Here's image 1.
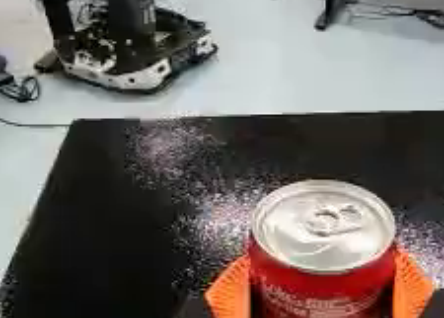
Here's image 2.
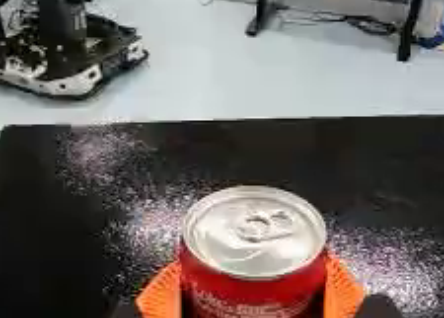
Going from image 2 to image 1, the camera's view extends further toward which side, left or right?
left
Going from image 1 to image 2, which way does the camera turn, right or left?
right
